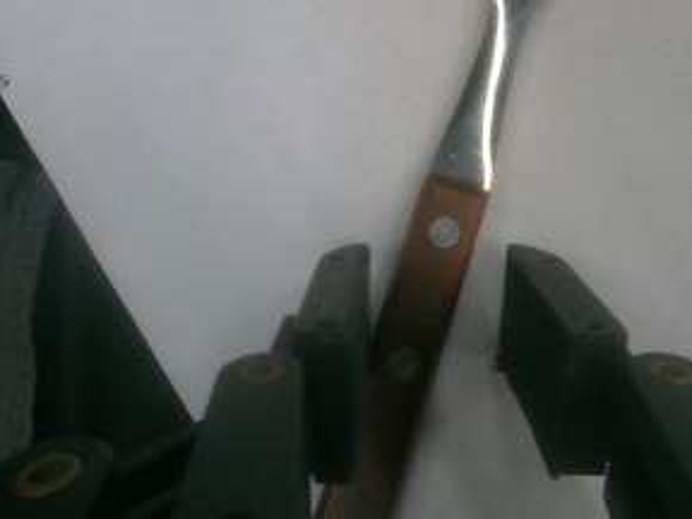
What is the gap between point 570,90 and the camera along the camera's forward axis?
0.107m

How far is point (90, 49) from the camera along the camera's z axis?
0.118m

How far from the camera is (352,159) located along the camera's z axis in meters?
0.112

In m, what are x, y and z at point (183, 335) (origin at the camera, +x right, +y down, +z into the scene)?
(-0.035, 0.017, 0.118)

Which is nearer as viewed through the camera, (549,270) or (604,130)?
(549,270)

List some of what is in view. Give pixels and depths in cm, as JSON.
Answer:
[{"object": "fork", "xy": [448, 251], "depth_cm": 10.6}]

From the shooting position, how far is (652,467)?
2.06 inches

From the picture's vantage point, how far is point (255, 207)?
11.5 cm

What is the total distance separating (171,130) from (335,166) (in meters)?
0.037

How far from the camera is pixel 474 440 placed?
0.370 feet

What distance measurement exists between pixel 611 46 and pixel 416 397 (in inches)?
3.34

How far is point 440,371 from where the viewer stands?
4.44 inches

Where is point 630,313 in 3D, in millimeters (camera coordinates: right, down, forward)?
(61, 12, 108)

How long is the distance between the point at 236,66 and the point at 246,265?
43 millimetres

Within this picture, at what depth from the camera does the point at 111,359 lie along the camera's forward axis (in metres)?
0.172

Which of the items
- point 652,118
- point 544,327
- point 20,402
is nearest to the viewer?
point 544,327

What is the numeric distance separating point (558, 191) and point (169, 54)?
89mm

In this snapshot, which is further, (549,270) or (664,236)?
(664,236)
